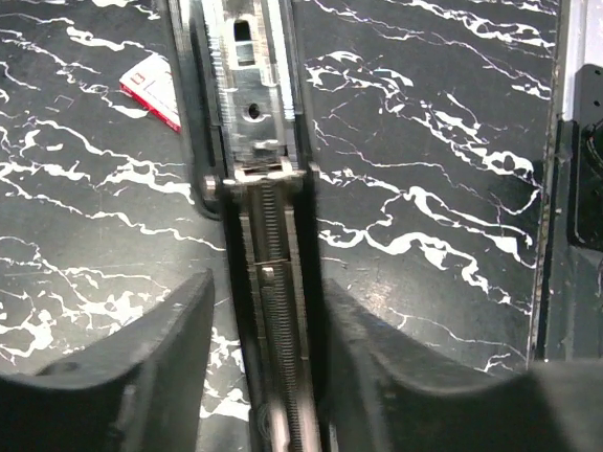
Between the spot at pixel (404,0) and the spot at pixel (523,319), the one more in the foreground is the spot at pixel (523,319).
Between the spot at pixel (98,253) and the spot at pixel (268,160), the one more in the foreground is the spot at pixel (268,160).
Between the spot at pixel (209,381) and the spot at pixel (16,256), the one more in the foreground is the spot at pixel (209,381).
